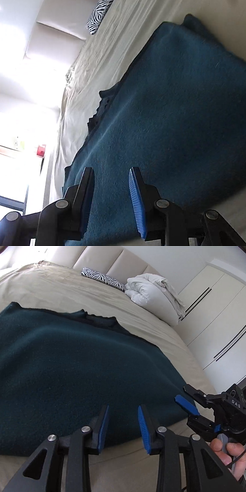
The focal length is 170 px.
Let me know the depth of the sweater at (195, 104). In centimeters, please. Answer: About 13.8 cm
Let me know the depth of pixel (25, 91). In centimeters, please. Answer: About 206.9 cm
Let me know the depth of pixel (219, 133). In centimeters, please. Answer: About 11.1 cm
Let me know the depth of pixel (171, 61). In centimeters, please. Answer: About 18.6 cm
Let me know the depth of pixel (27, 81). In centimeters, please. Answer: About 196.6 cm
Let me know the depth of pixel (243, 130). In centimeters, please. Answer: About 9.7 cm
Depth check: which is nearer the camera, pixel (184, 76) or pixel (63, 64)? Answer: Pixel (184, 76)
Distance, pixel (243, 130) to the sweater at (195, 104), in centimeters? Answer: About 5.1 cm
